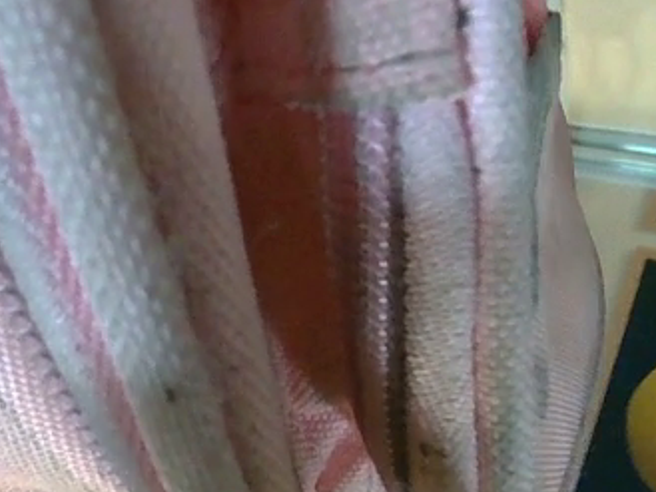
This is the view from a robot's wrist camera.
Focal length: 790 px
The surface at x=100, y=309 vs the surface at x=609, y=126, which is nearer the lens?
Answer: The surface at x=100, y=309.
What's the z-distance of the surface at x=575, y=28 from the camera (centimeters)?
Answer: 75.1 centimetres.
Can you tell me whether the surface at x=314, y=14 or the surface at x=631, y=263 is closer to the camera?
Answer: The surface at x=314, y=14.
